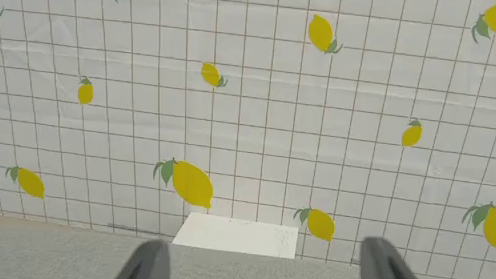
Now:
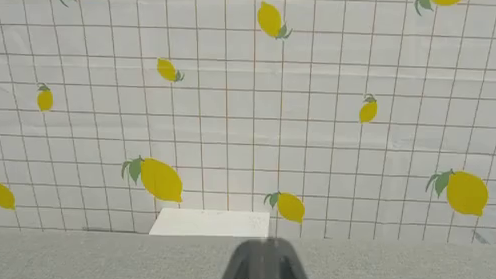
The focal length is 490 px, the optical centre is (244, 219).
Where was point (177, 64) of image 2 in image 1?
[221, 69]
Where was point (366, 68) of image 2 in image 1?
[414, 91]
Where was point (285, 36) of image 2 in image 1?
[334, 51]
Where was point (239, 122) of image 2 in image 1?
[277, 134]
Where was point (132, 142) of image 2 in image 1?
[167, 143]
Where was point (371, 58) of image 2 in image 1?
[420, 81]
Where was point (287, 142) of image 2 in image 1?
[324, 158]
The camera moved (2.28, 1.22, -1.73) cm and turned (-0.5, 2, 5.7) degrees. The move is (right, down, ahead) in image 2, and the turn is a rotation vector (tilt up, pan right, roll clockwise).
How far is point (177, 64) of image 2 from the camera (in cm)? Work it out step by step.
Match in image 1: (221, 69)
Lens distortion: small
Corrected for the turn = (221, 69) rotated by (0.5, -2, -5.7) degrees = (189, 68)
Parallax in x = 189 − 177 = 12 px
Pixels from centre = 189 − 244 = -55 px
Depth = (focal length × move right − pixels from centre × move ahead) ÷ parallax = (490 × 2.28 − (-55) × (-1.73)) ÷ 12 = (1117.2 − 95.15) ÷ 12 = 1022.05 ÷ 12 = 85.2 cm
